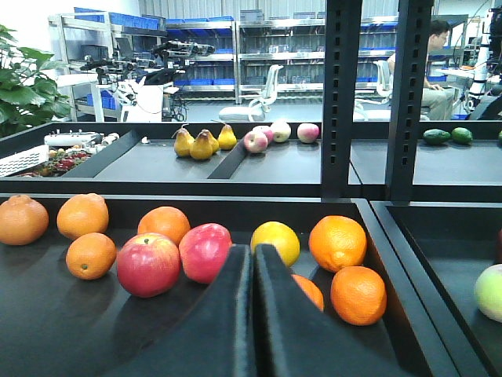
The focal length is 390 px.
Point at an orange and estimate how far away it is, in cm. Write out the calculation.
Location: (23, 216)
Edge pixels: (24, 195), (24, 244)
Apparent size = 244 - 195 = 49 px
Actual size: about 9.5 cm
Distance from the camera = focal length * actual size / apparent size = 390 * 9.5 / 49 = 75.6 cm
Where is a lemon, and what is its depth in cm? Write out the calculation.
Location: (276, 233)
Edge pixels: (254, 231), (300, 251)
Apparent size = sqrt((300 - 254)^2 + (251 - 231)^2) = 50 px
Actual size: about 8.0 cm
Distance from the camera = focal length * actual size / apparent size = 390 * 8.0 / 50 = 62.4 cm
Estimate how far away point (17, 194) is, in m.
0.84
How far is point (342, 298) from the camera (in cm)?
50.9
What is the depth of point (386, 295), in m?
0.51
